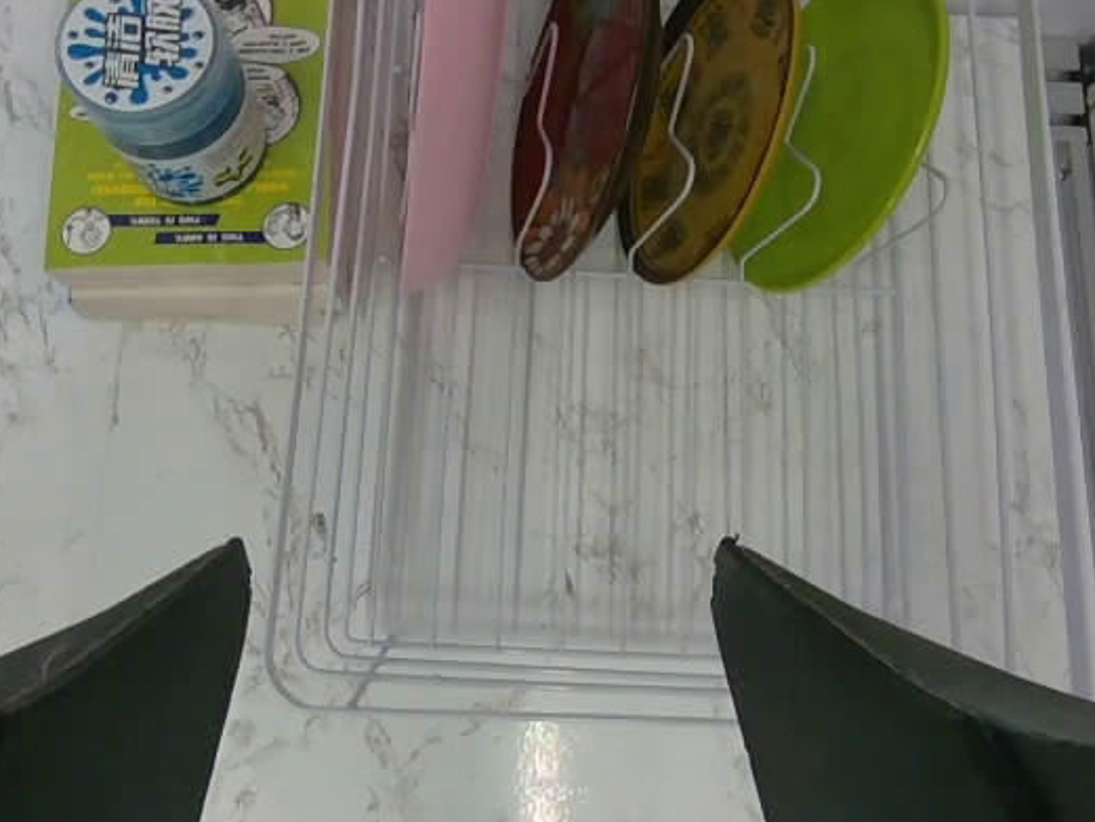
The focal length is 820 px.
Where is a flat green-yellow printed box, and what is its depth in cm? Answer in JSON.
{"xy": [106, 183], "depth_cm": 37.5}
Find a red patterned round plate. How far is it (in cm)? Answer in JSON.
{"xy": [581, 104], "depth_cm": 37.0}
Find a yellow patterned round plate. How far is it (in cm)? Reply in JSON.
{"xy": [719, 104], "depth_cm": 38.8}
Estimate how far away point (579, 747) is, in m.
0.403
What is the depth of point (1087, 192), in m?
0.491
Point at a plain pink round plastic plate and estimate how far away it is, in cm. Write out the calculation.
Position in the image: (461, 114)
Opposite edges: (413, 114), (494, 123)
Apparent size = sqrt((494 - 413)^2 + (123 - 114)^2) = 81 px
Physical size: about 3.0 cm
Distance = focal length * physical size / apparent size = 820 * 3.0 / 81 = 30.4 cm
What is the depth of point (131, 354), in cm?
43.2
